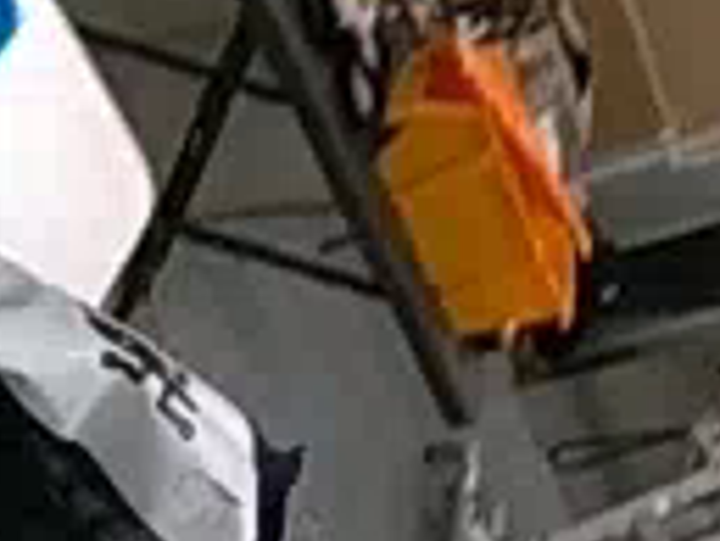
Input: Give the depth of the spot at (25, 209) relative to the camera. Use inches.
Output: Approximately 29.1 inches
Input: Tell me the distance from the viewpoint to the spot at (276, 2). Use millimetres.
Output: Approximately 1297 millimetres
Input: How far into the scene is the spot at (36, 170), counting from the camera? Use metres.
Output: Approximately 0.766 metres
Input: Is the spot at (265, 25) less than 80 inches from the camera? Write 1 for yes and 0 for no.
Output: 1
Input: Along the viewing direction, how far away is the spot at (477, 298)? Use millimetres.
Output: Approximately 1547 millimetres
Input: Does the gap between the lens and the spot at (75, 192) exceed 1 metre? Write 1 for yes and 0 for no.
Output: 0
